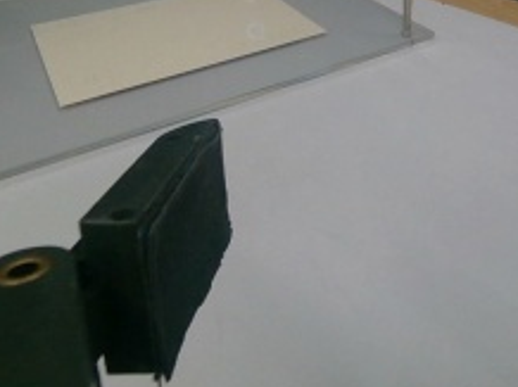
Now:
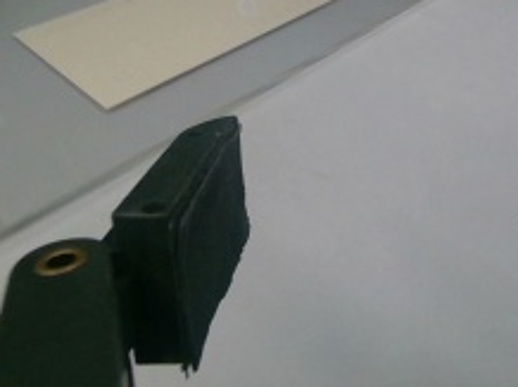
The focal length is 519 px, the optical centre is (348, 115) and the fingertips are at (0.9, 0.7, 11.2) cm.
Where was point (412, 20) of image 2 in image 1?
[408, 57]
